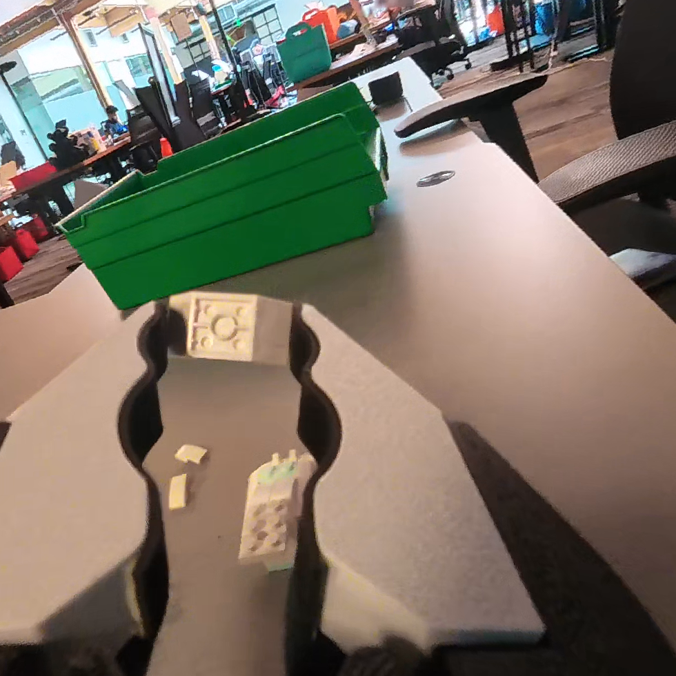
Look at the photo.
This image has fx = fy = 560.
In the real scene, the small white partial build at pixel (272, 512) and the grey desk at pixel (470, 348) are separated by 5.8 in, point to point.
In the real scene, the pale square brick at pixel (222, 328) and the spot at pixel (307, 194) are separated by 14.0 in, point to point.
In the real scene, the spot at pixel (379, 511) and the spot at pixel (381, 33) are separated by 181.9 in, point to point.
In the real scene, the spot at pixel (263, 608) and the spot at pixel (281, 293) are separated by 11.2 in, point to point.
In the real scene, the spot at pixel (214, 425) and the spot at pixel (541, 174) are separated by 112.4 in, point to point.
